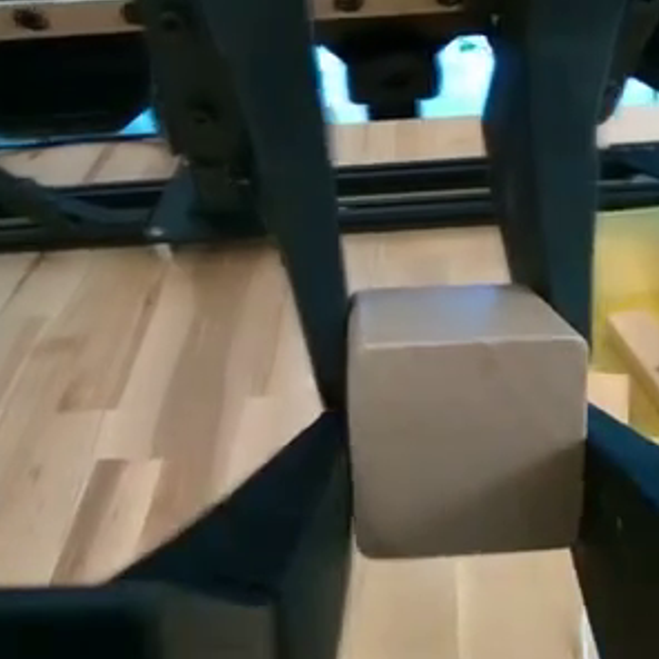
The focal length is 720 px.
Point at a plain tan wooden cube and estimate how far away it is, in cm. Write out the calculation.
Pixel: (466, 352)
Endpoints: (350, 421), (584, 421)
Size in the image = 584 - 350 = 234 px
True size ≈ 3.0 cm
Depth = focal length × true size / size in the image = 720 × 3.0 / 234 = 9.2 cm
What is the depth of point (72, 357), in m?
0.524
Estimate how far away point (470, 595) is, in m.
0.367
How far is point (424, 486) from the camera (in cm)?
9.4
